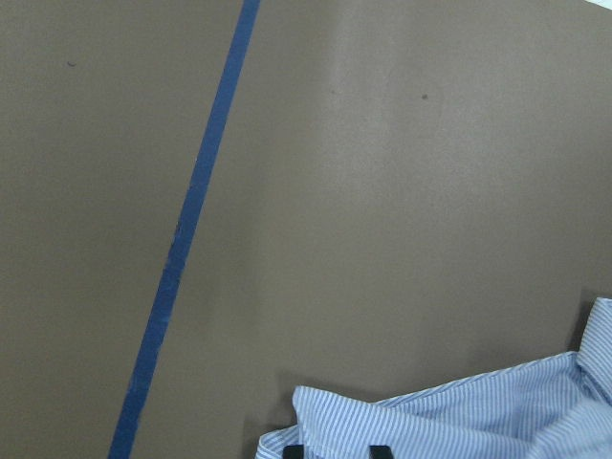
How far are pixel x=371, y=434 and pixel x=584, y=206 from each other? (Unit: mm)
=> Roughly 202mm in a straight line.
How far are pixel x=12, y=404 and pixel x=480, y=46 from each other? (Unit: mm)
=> Roughly 342mm in a straight line.
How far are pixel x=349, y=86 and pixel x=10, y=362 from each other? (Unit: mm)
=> Roughly 236mm in a straight line.
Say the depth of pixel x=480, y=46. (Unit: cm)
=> It's about 30.1cm away.
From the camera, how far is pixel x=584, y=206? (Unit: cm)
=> I'd say 28.9cm.
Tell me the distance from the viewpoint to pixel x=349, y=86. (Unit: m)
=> Looks like 0.276m.
